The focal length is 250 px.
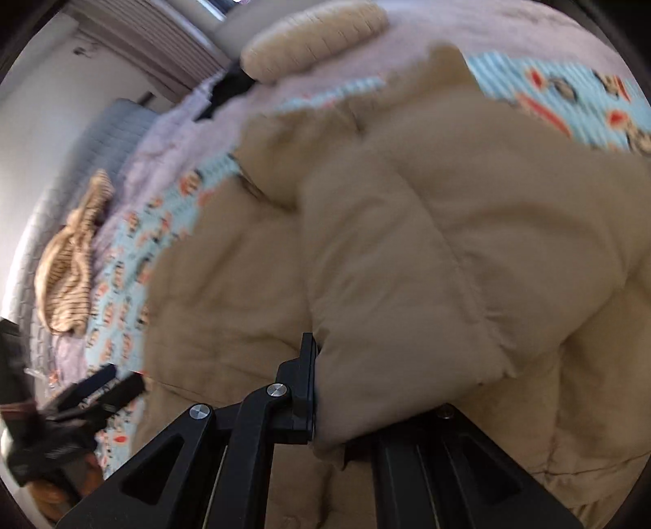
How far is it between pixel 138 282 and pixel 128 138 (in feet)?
3.893

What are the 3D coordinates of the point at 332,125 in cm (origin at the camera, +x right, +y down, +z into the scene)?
(1.0, -11.6, 16.5)

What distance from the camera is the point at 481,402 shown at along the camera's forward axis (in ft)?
0.285

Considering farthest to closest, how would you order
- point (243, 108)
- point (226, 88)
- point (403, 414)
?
point (226, 88), point (243, 108), point (403, 414)

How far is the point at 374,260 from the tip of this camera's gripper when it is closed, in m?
0.054

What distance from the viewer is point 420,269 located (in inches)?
3.81

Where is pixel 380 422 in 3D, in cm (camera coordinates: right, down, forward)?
(1.9, 4.4, 6.6)

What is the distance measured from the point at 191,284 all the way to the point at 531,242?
24.5cm

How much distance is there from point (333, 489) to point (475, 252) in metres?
0.140

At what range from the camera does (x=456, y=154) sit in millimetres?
111

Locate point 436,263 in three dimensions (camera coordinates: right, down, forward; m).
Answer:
(0.048, -0.006, 0.096)

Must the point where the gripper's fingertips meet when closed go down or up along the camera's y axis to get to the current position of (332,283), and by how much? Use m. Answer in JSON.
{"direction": "up", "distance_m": 0.034}

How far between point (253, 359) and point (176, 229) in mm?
320

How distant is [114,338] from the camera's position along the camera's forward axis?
40.8 cm

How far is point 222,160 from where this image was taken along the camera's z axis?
13.42 inches

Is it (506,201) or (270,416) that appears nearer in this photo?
(270,416)

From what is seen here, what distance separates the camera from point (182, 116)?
2.809ft

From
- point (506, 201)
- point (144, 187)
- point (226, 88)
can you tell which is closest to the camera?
point (506, 201)

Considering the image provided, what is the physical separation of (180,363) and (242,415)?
16.0 cm

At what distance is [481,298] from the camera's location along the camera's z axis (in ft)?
0.288

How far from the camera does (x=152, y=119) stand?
3.434 ft

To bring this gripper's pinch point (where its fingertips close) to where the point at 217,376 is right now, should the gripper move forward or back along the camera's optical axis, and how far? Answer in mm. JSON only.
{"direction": "forward", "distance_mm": 33}

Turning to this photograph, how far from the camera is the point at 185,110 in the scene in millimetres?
872

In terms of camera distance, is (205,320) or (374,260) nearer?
(374,260)

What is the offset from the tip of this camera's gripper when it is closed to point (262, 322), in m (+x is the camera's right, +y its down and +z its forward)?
(-0.037, -0.009, 0.024)

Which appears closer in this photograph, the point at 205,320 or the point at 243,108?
the point at 205,320

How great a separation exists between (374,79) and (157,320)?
0.400 metres
